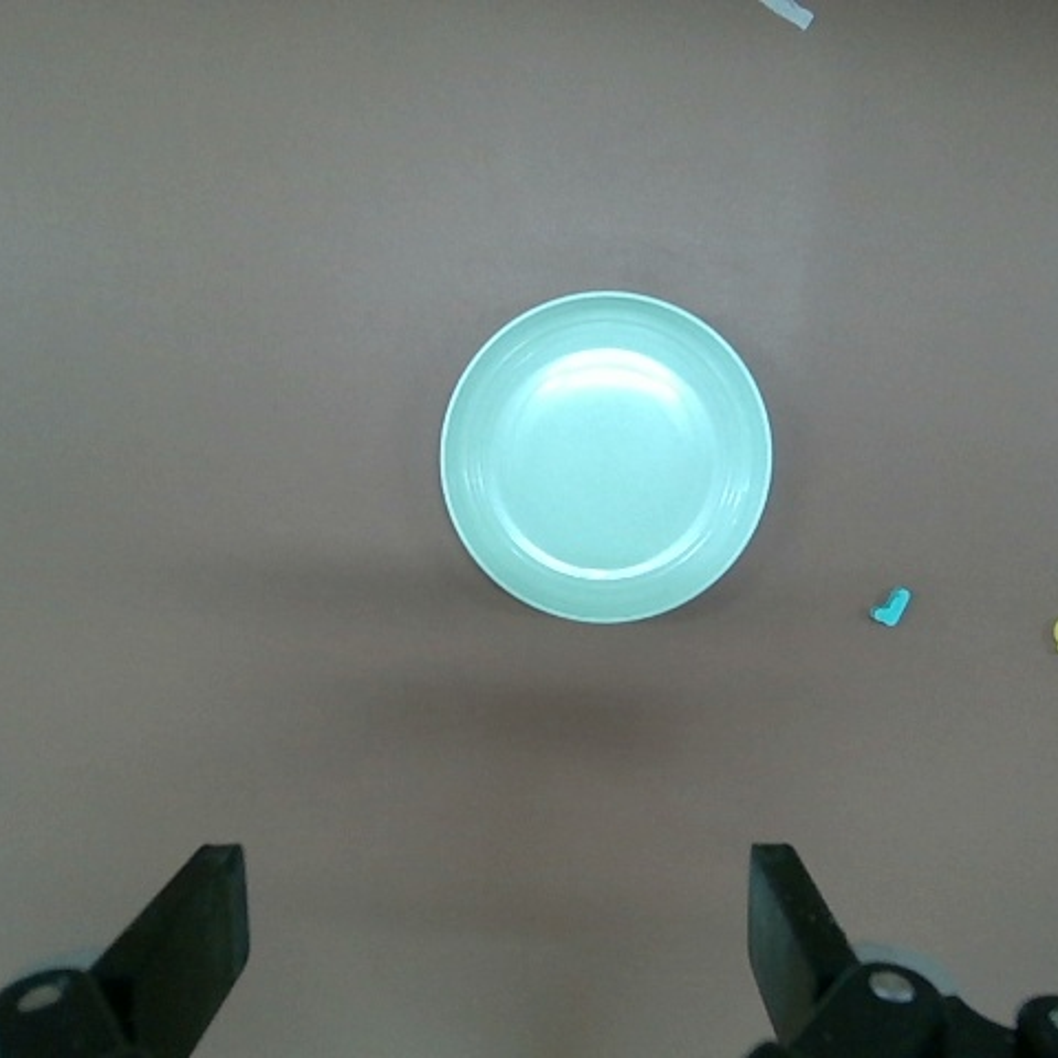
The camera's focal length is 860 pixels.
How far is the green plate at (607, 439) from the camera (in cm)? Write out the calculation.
Real span ≈ 19.8 cm
Edge pixels: (606, 292), (606, 622)
Span in pixels = 622 - 292 = 330 px
Depth = focal length * real span / span in pixels = 860 * 19.8 / 330 = 51.6 cm
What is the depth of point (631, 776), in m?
0.561
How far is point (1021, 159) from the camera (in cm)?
50.7
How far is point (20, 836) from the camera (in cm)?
56.9
